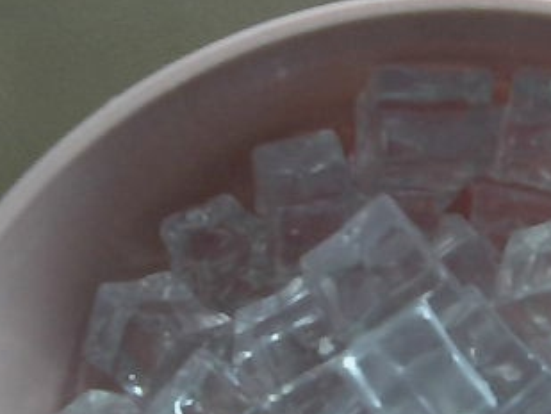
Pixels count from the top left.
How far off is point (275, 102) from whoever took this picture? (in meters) Its depth is about 0.162 meters.
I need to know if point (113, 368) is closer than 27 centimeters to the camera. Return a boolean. True
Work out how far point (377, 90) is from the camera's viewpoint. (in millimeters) Point (377, 90) sits about 162 millimeters away.
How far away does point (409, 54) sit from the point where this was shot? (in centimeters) I'd estimate 15.1 centimeters.
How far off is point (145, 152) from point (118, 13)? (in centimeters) roughly 9.4 centimeters
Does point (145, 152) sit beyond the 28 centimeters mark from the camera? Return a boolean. False
